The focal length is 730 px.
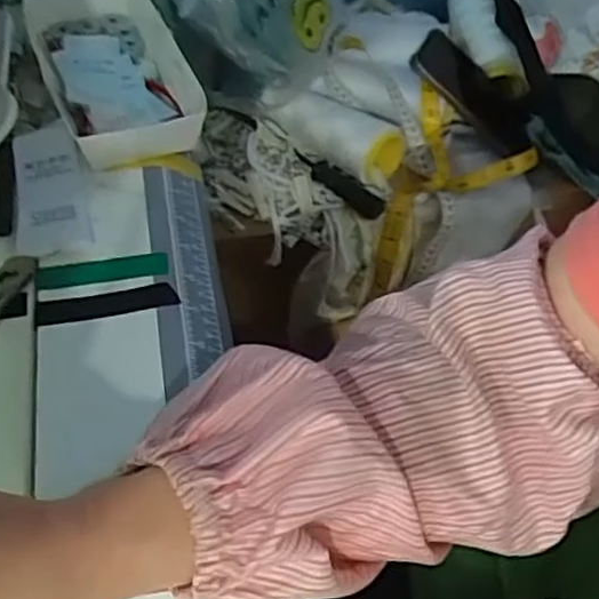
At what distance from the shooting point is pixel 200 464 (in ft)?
0.936

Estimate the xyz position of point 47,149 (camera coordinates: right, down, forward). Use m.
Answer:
(-0.168, -0.100, 0.478)

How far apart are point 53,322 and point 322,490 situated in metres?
0.200

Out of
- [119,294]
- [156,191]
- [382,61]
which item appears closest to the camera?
[119,294]

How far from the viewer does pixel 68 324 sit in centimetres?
39.9

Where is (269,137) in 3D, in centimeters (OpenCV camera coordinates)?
(-3.2, -17.0, 76.5)

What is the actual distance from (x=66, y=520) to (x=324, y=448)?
0.099m

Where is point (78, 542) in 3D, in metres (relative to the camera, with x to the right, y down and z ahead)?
(-0.079, 0.087, 0.261)

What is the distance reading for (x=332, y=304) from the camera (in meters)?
0.767

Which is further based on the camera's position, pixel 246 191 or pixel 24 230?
pixel 246 191

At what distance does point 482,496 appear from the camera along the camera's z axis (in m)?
0.311

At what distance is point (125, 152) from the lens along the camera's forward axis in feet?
1.550

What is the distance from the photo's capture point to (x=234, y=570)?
0.279 metres

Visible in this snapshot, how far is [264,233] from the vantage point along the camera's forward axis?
0.704m

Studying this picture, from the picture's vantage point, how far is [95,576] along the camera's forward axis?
26.4 cm

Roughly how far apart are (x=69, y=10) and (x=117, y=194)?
0.193 m

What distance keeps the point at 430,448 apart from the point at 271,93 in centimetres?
52.4

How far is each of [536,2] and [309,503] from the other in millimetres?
688

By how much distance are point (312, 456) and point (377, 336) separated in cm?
7.9

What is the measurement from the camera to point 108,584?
0.877 ft

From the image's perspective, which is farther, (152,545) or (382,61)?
(382,61)

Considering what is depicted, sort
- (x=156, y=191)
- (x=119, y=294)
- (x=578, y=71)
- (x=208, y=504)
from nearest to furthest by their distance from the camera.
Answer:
(x=208, y=504) < (x=119, y=294) < (x=156, y=191) < (x=578, y=71)

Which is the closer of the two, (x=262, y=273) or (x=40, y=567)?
(x=40, y=567)
